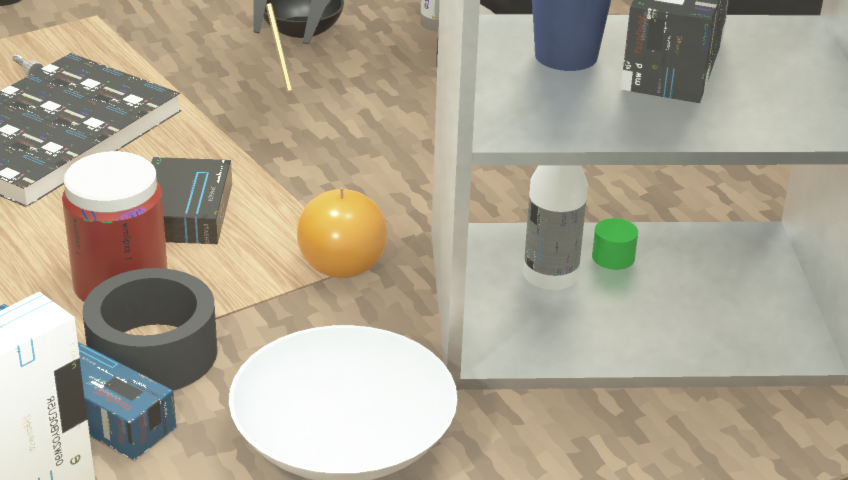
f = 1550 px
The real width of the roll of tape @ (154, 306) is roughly eleven centimetres.
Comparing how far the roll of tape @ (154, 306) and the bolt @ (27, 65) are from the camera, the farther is the bolt.
